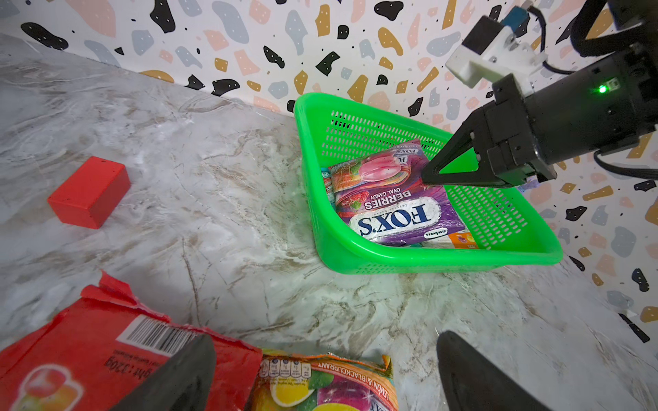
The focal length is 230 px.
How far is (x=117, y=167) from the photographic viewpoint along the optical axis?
0.22 m

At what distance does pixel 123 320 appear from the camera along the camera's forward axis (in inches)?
5.64

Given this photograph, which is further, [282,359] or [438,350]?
[282,359]

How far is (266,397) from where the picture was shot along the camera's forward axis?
0.16 metres

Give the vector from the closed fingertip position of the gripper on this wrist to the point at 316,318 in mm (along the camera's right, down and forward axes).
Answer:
(-9, 47, 136)

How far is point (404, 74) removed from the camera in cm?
47.4

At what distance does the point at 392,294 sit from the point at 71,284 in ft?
0.99

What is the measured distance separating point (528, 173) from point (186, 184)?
13.02 inches

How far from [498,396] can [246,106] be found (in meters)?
0.46

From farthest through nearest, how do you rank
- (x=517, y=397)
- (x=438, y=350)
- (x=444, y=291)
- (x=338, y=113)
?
1. (x=338, y=113)
2. (x=444, y=291)
3. (x=438, y=350)
4. (x=517, y=397)

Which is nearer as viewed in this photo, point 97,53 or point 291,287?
point 291,287

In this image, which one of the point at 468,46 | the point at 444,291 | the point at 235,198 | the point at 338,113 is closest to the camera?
the point at 468,46

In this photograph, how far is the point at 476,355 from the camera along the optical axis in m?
0.08

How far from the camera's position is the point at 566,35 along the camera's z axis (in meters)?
0.45

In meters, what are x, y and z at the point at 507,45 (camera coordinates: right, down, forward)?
(0.152, -0.132, 0.194)

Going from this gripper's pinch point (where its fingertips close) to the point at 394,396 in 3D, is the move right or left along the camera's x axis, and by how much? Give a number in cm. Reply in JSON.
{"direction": "right", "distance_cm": 6.1}

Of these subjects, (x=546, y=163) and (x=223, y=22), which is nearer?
(x=546, y=163)

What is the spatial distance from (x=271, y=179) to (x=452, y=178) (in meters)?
0.23

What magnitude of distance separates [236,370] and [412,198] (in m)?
0.21

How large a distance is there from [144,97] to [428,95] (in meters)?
0.54

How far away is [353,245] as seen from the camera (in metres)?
0.18

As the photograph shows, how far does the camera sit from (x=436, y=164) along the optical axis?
0.24 metres

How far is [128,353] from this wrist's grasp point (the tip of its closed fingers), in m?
0.12

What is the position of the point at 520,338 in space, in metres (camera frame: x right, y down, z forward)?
(0.270, 0.160, 0.318)

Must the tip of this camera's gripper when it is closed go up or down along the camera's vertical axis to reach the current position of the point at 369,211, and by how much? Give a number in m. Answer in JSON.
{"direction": "up", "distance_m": 0.052}

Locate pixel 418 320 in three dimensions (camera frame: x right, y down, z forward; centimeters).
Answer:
(11.1, 11.9, 27.4)

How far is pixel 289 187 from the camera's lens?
0.33 metres
